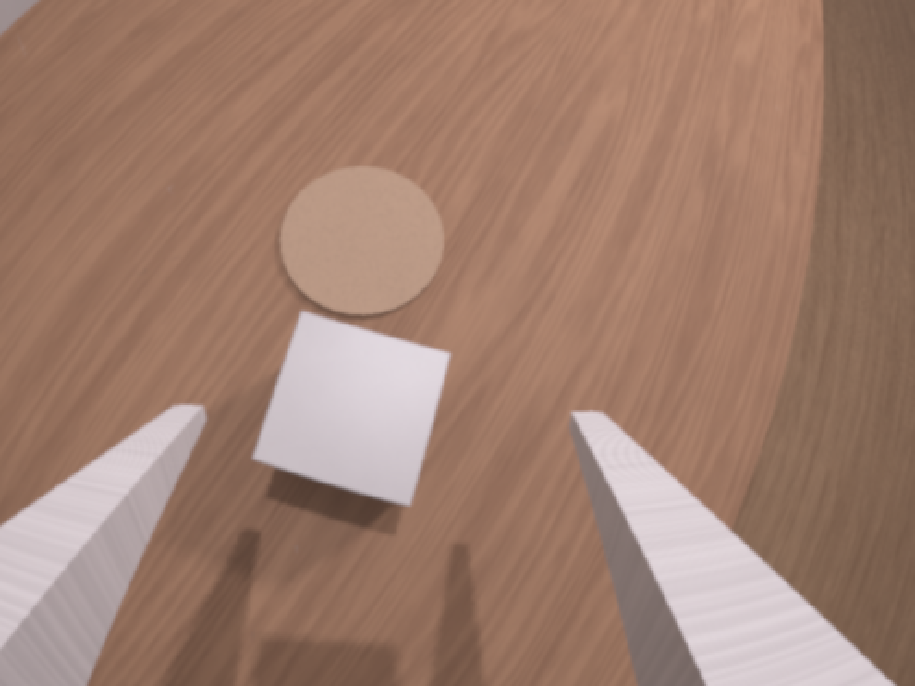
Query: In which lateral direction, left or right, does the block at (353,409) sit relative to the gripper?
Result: left
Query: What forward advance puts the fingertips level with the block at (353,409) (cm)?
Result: 7.2 centimeters
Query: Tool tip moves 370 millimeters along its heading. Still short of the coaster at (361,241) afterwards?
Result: no
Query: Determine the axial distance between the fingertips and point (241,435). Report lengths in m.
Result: 0.107 meters
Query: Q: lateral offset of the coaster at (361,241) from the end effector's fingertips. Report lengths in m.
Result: left by 0.026 meters
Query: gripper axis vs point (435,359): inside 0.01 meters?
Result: no
